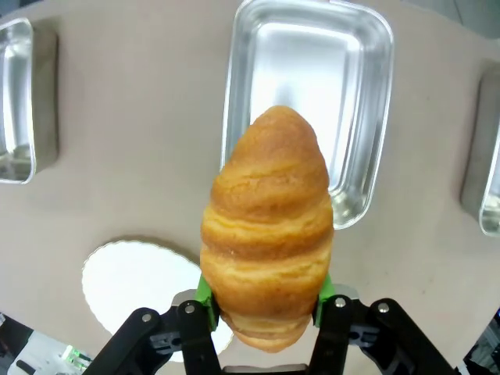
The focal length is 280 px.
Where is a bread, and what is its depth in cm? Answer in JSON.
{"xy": [268, 226], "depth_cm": 10.9}
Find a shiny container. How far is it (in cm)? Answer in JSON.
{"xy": [312, 55], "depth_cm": 23.7}
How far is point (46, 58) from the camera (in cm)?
22.3
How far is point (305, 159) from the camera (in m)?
0.106
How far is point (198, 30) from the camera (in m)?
0.237
